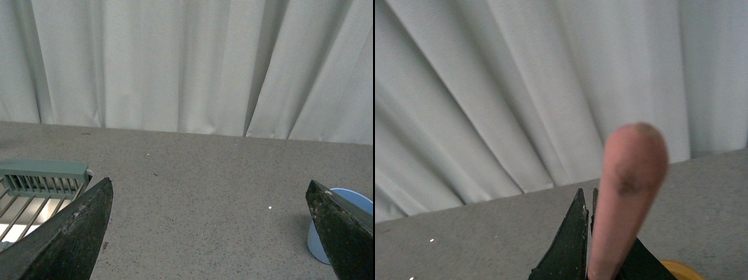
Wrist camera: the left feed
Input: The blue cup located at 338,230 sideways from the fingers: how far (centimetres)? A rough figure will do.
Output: Right: 4 centimetres
